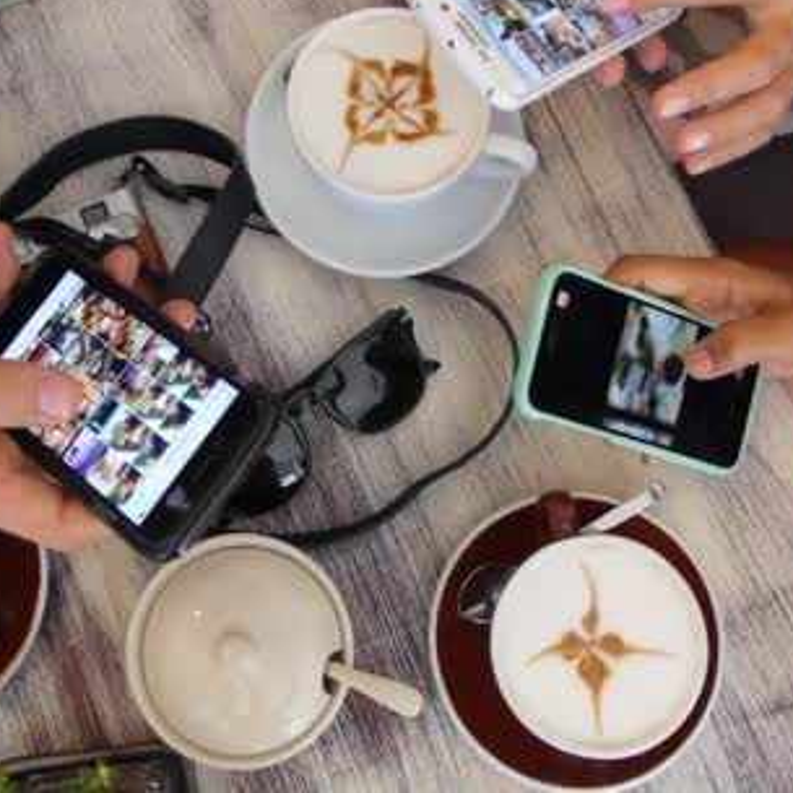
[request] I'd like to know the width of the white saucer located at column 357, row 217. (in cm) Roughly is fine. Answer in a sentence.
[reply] The white saucer located at column 357, row 217 is roughly 13 centimeters across.
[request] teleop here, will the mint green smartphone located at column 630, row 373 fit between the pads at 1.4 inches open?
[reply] No
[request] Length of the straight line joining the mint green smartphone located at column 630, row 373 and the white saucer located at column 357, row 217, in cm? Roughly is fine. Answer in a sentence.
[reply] Measured in 3D, the distance from the mint green smartphone located at column 630, row 373 to the white saucer located at column 357, row 217 is 17 centimeters.
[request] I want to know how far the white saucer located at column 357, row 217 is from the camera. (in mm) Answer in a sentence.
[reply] The camera sees the white saucer located at column 357, row 217 at a depth of 800 millimeters.
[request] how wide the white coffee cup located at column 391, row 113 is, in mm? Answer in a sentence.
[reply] In reality, the white coffee cup located at column 391, row 113 is 93 millimeters wide.
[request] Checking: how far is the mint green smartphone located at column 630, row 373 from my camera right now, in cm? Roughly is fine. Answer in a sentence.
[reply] Relative to the camera, the mint green smartphone located at column 630, row 373 sits at a depth of 74 centimeters.
